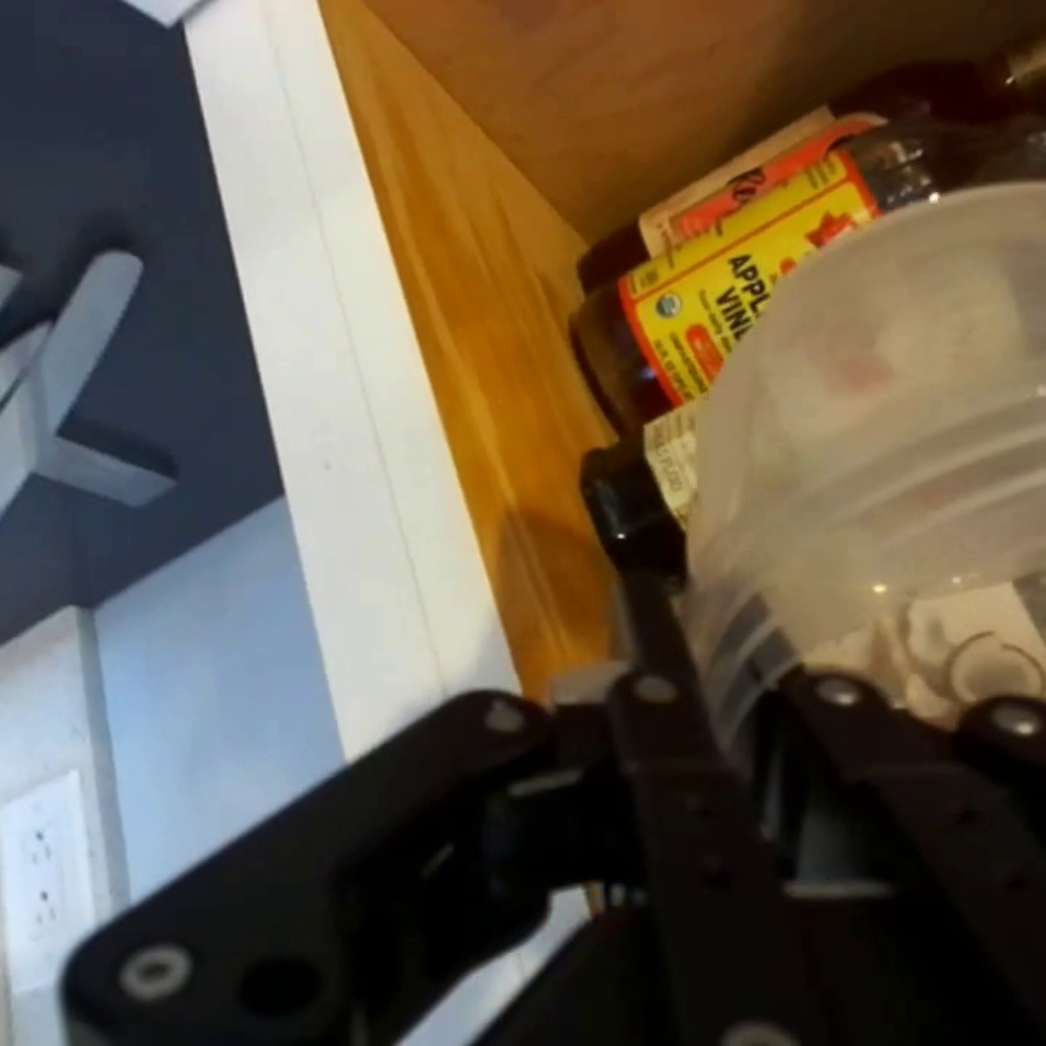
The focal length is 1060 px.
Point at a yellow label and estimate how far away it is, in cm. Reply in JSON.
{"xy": [692, 295], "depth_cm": 37.8}
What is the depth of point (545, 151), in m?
0.460
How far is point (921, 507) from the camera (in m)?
0.139
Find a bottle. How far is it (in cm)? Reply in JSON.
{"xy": [958, 92], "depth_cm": 39.5}
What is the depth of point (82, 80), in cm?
38.7
